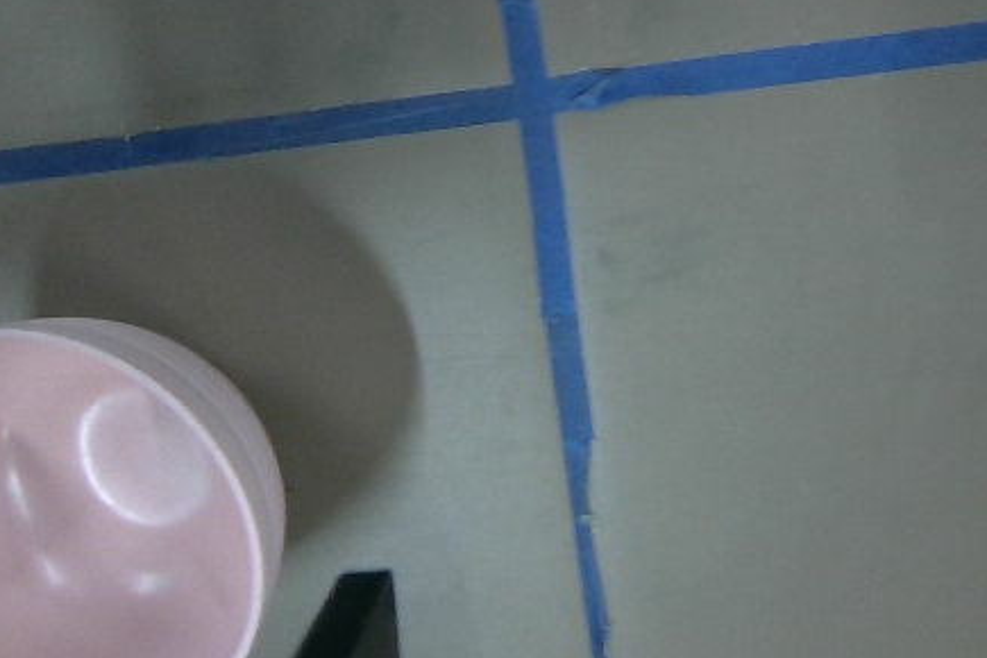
Operator: I'd like the distance from the camera to the bowl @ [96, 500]. In inches, please. Number only.
Robot: 12.5
Operator: For alignment with the bowl, what lateral step should the arm take (inches)? Number only. Use signs: + is right.
Robot: -6.9
